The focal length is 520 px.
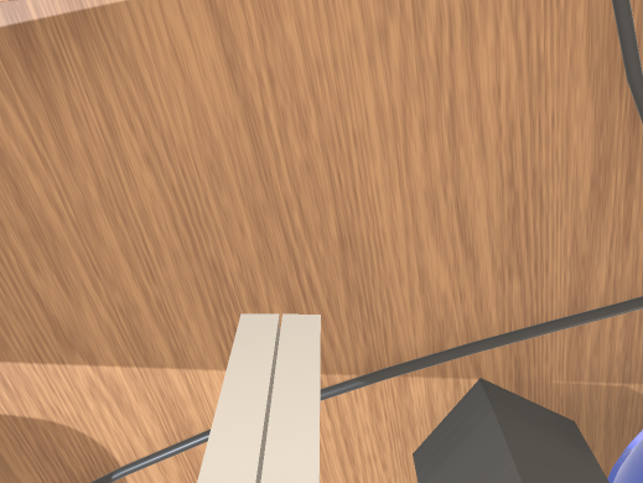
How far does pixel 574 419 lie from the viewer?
23.4 cm

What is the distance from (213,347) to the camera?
21.5cm

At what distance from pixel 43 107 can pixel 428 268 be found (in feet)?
0.48

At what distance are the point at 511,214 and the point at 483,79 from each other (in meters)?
0.05

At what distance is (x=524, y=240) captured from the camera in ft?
0.63

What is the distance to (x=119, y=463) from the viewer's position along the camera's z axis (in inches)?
9.70

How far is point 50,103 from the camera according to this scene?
0.17 meters

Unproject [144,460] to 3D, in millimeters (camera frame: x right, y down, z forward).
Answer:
(-81, 100, 241)

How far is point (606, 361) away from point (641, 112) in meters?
0.11

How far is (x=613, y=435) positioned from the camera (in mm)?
239

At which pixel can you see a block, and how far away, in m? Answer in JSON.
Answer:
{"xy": [512, 467], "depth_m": 0.185}

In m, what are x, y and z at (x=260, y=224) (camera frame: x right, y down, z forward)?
(-0.022, -0.006, 0.189)

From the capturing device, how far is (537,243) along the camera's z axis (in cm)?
19.3

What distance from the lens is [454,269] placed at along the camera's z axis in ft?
0.65

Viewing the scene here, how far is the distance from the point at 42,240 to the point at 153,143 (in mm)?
59
